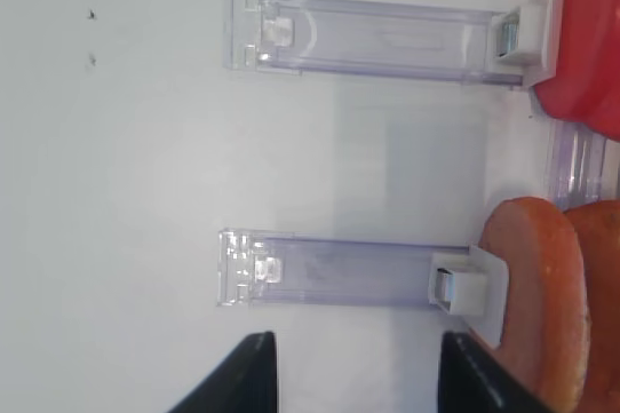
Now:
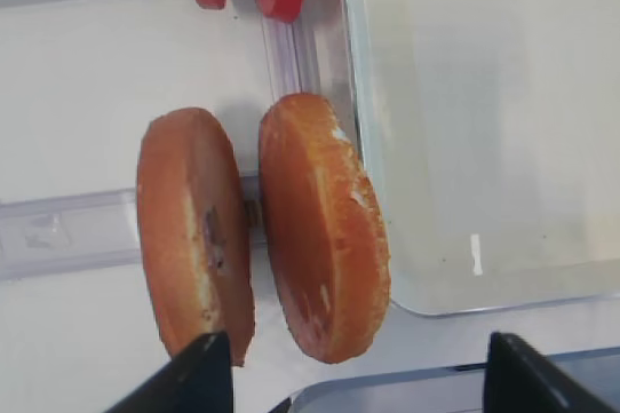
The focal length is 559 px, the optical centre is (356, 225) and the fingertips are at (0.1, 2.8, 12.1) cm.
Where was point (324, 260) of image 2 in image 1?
out of view
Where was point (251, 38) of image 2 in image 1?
[538, 135]
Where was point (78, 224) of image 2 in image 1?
[357, 266]
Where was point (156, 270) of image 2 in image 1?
[553, 339]
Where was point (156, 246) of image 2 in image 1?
[558, 320]
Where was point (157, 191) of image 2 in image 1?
[561, 275]
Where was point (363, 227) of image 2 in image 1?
out of view
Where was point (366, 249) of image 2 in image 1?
out of view
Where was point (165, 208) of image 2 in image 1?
[567, 290]
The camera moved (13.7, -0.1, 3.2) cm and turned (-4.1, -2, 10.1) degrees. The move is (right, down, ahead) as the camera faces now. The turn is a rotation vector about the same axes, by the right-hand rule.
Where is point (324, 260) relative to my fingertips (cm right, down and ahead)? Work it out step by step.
In image 1: out of view, so can't triangulate
Estimated depth: about 17.2 cm
Right of the camera = (x - centre x) * depth / focal length = (324 - 356) * 17.2 / 559 = -1.0 cm
Down from the camera = (y - centre y) * depth / focal length = (260 - 225) * 17.2 / 559 = 1.1 cm
From the fingertips = (right, down, depth) - fingertips = (-1.0, 1.1, 17.2) - (0.1, 2.8, 12.1) = (-1.1, -1.7, 5.1) cm
Would closing now pinch that exact spot? no
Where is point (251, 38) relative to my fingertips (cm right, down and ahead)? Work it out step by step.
In image 1: (538, 135)
Lens distortion: small
Without the rotation = (538, 135) rotated by (4.1, 2, -10.1) degrees = (540, 59)
Disparity in x = 540 - 251 = 289 px
Pixels from centre = 540 - 356 = 184 px
Depth = (focal length * move right - pixels from centre * move ahead) / disparity = (559 * 13.7 - 184 * 3.2) / 289 = (7658.3 - 588.8) / 289 = 7069.5 / 289 = 24.5 cm
Right of the camera = (x - centre x) * depth / focal length = (251 - 356) * 24.5 / 559 = -4.6 cm
Down from the camera = (y - centre y) * depth / focal length = (38 - 225) * 24.5 / 559 = -8.2 cm
From the fingertips = (right, down, depth) - fingertips = (-4.6, -8.2, 24.5) - (0.1, 2.8, 12.1) = (-4.7, -11.0, 12.4) cm
Would closing now pinch that exact spot? no
